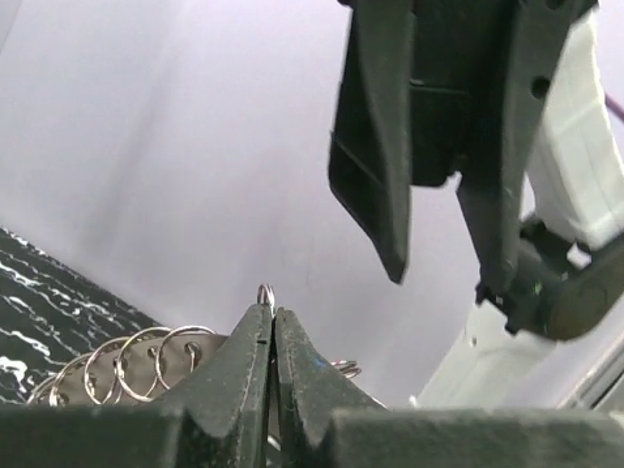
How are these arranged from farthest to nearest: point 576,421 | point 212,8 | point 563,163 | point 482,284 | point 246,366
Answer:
point 212,8 → point 482,284 → point 563,163 → point 246,366 → point 576,421

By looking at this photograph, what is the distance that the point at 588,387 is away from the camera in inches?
30.28

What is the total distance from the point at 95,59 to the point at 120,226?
10.04 inches

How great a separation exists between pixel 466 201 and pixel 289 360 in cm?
16.4

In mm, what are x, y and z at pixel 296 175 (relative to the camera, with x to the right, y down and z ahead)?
(-23, -86, 759)

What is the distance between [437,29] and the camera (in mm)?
220

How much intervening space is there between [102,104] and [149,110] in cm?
7.7

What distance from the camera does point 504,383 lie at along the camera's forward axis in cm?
45.8

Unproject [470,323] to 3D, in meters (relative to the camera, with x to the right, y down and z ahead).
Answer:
(0.143, 0.082, 0.468)

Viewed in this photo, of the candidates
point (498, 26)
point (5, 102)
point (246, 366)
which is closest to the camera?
point (246, 366)

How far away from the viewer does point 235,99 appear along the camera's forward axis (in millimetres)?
745

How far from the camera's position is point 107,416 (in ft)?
0.106

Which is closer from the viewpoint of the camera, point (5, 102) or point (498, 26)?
point (498, 26)

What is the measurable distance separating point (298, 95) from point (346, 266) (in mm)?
260

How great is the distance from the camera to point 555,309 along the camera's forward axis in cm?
41.1

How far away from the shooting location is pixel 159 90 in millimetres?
754

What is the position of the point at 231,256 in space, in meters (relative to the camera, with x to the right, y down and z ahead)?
(-0.126, 0.035, 0.792)

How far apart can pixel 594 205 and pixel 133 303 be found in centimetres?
65.9

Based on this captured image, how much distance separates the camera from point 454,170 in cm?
25.6

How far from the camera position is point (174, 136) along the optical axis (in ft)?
2.508

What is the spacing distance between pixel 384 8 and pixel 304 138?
1.799ft

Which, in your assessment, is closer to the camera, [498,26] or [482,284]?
[498,26]

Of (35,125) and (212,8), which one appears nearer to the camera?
(212,8)
